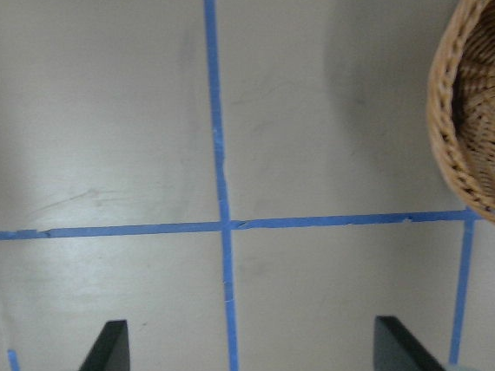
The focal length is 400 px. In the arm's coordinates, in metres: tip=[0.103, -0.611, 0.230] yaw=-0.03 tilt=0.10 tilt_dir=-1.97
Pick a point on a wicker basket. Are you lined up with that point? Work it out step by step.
Wicker basket: pixel (461, 91)
Spot straight below the gripper: (240, 193)
Error right in the picture ~ 0.191 m
Error up in the picture ~ 0.091 m
Picture right, in the arm's axes = (cos(yaw), sin(yaw)) = (cos(-0.03), sin(-0.03)) = (1.000, -0.030)
Picture up, in the arm's axes = (-sin(yaw), cos(yaw)) = (0.030, 1.000)
Move = error right * picture right + error up * picture up = 0.191 * (1.000, -0.030) + 0.091 * (0.030, 1.000) = (0.194, 0.085) m
New position = tip + move = (0.103, -0.611) + (0.194, 0.085) = (0.297, -0.526) m
Distance to move = sqrt(0.194**2 + 0.085**2) = 0.212 m
Lined up (within 0.02 m)? 0.212 >= 0.02, so no
